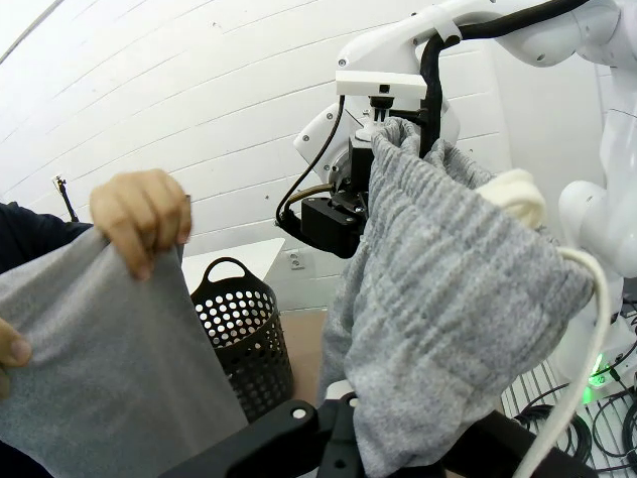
sensor-to-spot at pixel (278, 29) distance (m)	1.49
the spot at pixel (494, 58) z-depth (m)	1.34
the spot at pixel (232, 350) depth (m)	0.51
distance from camera to the spot at pixel (62, 101) (m)	1.74
the spot at pixel (194, 77) depth from viewpoint (m)	1.62
range the spot at pixel (620, 134) to the spot at pixel (232, 350) (m)	0.70
the spot at pixel (547, 120) or the spot at pixel (620, 134) farther away	spot at pixel (547, 120)
